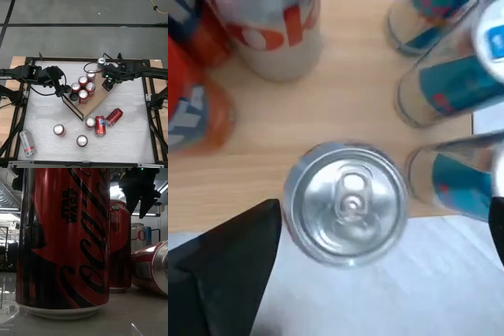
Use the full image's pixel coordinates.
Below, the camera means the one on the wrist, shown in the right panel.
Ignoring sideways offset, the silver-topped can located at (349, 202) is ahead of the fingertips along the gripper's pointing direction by 0.019 metres.
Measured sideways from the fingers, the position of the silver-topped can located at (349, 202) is 0.013 metres to the left.
